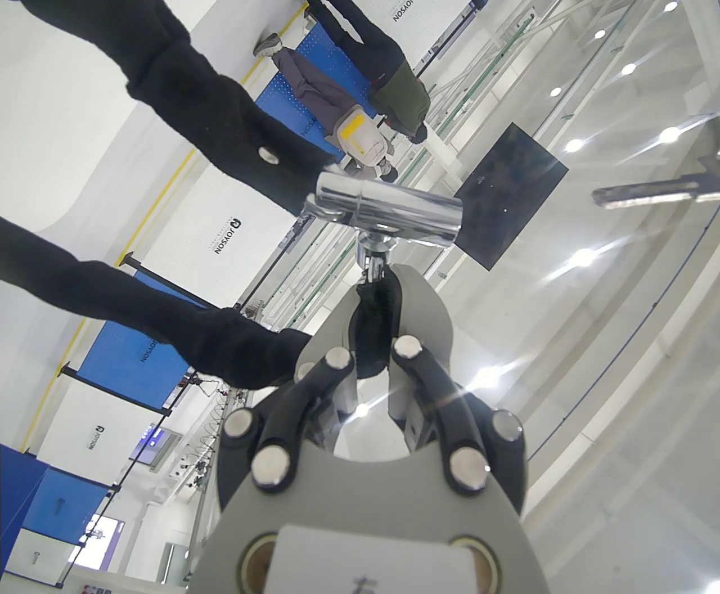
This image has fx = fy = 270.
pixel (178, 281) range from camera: 2.73 m.
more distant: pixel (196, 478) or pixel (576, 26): Pixel (196, 478).
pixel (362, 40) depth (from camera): 2.14 m.
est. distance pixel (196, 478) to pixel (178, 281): 5.54 m.
